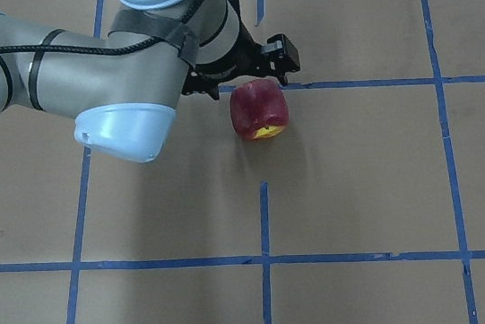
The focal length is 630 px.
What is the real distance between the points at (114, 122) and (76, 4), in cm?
50.5
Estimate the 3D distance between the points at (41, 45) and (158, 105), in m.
0.11
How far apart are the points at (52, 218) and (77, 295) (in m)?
0.11
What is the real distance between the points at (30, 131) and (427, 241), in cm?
55.1
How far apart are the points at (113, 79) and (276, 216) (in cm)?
36.7
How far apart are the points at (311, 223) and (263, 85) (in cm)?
18.6
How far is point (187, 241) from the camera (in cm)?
79.8
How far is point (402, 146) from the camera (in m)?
0.84
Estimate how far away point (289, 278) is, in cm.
77.3
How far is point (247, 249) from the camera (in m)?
0.79
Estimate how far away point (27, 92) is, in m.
0.53
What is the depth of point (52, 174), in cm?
84.7
